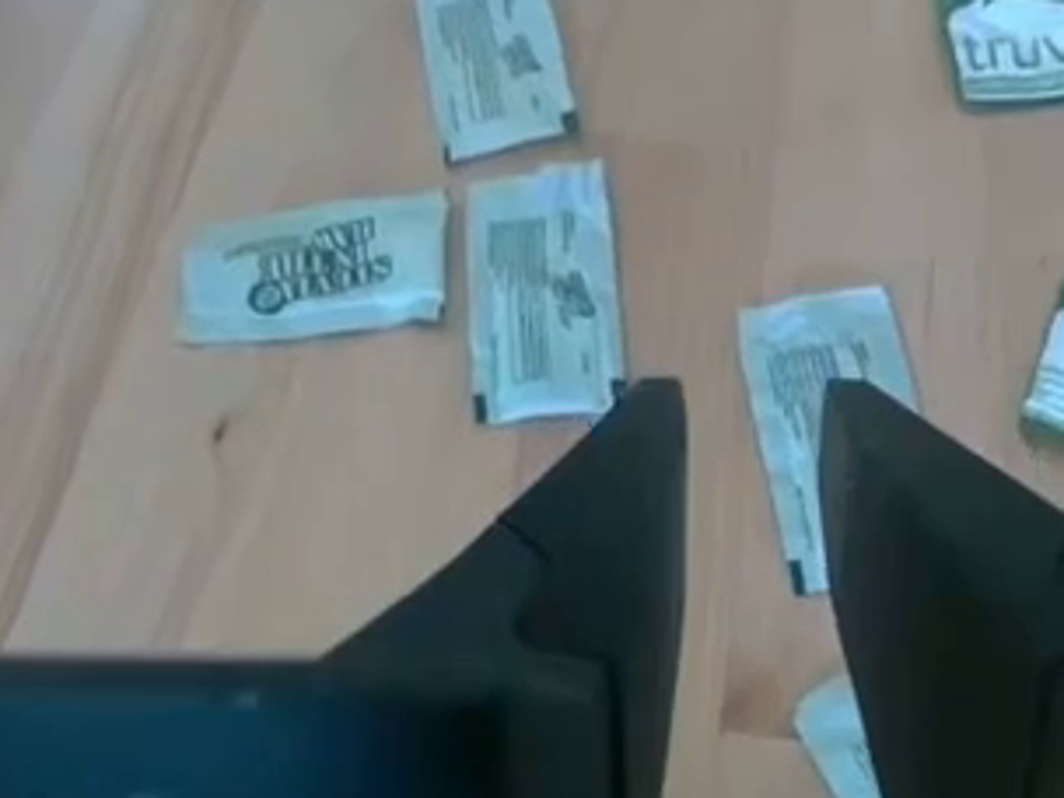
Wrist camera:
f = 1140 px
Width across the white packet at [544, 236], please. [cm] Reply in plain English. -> The breadth of the white packet at [544, 236] is about 3.2 centimetres.
